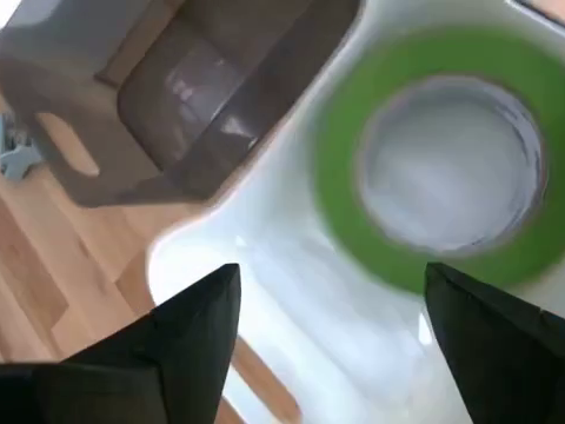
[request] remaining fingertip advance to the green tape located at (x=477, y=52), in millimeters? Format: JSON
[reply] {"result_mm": 92}
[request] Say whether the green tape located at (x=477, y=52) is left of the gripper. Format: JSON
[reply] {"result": false}
